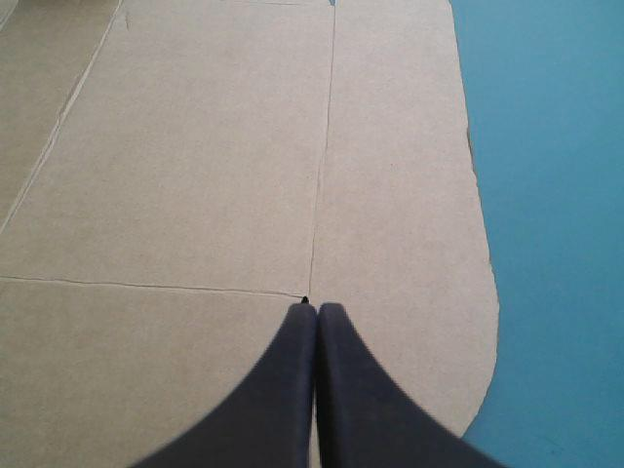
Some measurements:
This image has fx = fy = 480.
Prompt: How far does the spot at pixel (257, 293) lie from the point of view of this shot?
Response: 25.4 cm

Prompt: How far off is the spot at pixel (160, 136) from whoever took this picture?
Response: 31.7 cm

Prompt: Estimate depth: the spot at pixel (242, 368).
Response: 23.2 cm

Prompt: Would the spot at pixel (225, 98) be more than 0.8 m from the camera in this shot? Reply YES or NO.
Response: NO

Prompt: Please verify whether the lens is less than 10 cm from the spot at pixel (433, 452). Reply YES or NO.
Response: YES

